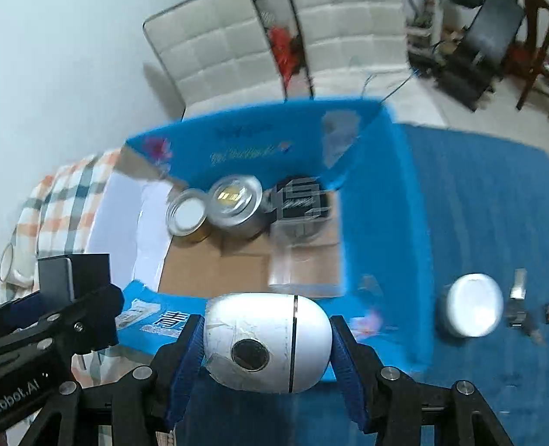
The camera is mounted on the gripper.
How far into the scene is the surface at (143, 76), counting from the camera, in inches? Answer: 36.5
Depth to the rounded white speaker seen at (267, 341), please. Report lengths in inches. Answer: 3.7
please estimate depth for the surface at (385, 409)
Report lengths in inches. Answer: 2.2
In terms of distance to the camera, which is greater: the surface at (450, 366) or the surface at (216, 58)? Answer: surface at (216, 58)
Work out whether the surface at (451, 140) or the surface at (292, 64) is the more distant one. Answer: surface at (292, 64)
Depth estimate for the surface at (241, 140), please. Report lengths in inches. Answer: 12.3
